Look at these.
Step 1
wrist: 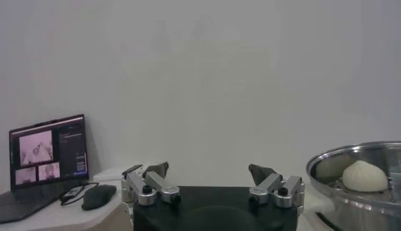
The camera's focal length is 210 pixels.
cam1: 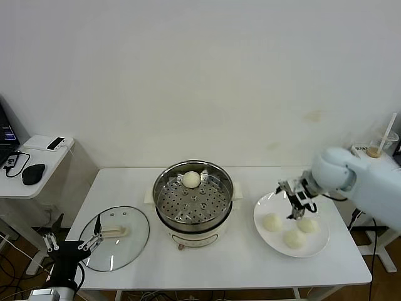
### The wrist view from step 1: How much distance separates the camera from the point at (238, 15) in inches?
Roughly 27.8 inches.

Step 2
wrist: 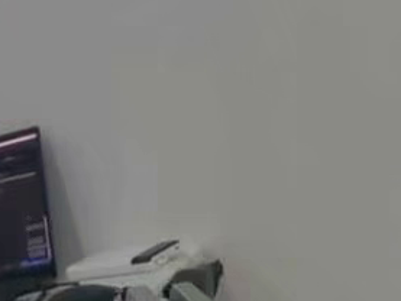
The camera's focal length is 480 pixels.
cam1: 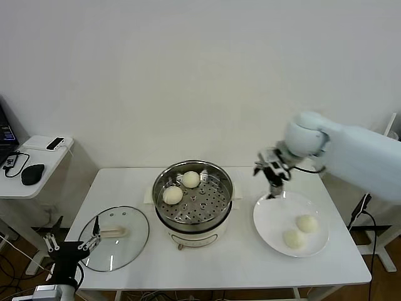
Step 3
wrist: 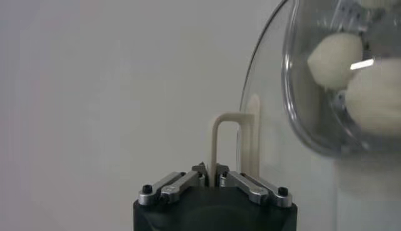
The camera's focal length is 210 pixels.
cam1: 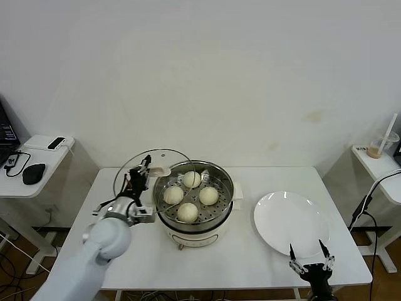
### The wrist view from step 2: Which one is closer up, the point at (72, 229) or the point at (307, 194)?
The point at (307, 194).

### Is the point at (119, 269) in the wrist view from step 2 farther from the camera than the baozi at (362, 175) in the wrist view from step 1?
Yes.

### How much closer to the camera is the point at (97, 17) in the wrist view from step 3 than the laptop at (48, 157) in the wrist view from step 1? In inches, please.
9.8 inches.

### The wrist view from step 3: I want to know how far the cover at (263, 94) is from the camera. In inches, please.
Roughly 21.3 inches.

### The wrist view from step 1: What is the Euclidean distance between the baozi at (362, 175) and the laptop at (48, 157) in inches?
Roughly 40.4 inches.

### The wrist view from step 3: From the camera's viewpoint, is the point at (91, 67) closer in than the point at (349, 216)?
No.

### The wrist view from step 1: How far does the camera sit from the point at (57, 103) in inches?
Roughly 33.1 inches.

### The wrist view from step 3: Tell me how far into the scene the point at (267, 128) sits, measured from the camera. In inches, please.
Roughly 21.2 inches.

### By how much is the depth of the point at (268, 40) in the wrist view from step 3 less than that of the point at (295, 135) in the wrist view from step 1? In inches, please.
6.3 inches.

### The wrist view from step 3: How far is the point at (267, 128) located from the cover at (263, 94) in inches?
Roughly 3.6 inches.

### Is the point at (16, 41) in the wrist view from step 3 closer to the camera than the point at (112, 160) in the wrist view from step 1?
Yes.

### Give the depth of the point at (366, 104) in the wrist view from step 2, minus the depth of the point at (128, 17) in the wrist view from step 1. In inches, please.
-4.1 inches.

